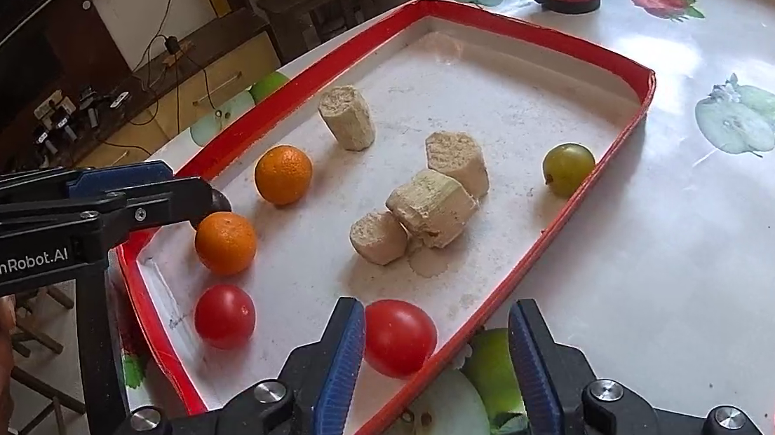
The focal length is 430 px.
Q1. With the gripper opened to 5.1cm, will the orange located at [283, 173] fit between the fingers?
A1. yes

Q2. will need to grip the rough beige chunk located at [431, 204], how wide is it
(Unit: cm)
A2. about 3cm

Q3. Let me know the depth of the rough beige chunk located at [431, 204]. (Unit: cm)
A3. about 19cm

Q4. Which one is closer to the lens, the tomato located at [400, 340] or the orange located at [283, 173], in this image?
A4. the tomato

